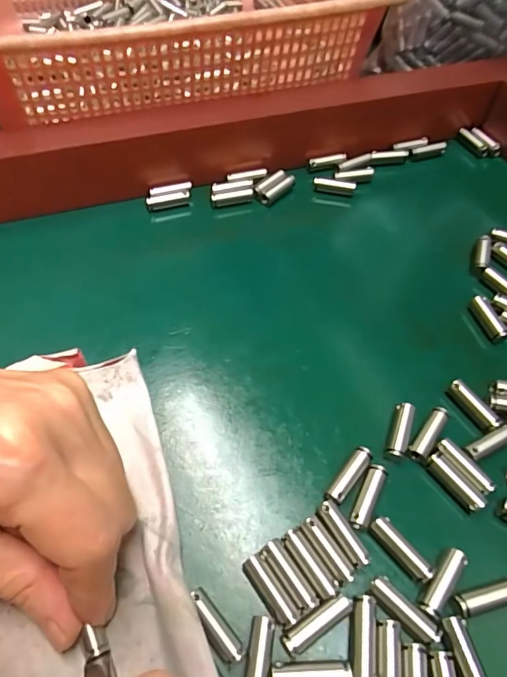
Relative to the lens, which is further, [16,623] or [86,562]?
[16,623]

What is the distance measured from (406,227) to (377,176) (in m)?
0.130

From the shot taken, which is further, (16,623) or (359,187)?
(359,187)

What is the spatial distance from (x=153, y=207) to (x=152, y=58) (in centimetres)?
8.0

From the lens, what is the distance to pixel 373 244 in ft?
1.471

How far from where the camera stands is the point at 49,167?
0.783 ft

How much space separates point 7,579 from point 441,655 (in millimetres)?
135

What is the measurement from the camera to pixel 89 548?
11.5 cm

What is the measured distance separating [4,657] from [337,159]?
0.962 ft

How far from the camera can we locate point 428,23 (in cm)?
30.4

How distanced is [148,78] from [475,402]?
24.3 cm

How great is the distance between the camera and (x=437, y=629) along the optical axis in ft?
0.459

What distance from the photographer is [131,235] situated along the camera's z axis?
0.926 ft

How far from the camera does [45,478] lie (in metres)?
0.110

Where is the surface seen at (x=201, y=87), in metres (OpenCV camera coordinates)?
(-0.032, -0.152, 0.278)

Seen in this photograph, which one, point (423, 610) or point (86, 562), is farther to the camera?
point (423, 610)

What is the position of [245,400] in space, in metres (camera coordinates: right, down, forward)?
(-0.010, 0.076, 0.541)

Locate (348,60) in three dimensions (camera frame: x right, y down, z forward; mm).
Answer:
(61, -178, 297)

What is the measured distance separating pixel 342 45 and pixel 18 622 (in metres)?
0.337

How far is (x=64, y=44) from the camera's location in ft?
0.738

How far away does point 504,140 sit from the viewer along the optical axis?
0.300 metres

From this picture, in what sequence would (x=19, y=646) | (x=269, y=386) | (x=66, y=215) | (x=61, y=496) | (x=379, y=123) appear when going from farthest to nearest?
(x=269, y=386) → (x=379, y=123) → (x=66, y=215) → (x=19, y=646) → (x=61, y=496)

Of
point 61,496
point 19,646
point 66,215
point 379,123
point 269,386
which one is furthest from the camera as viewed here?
point 269,386
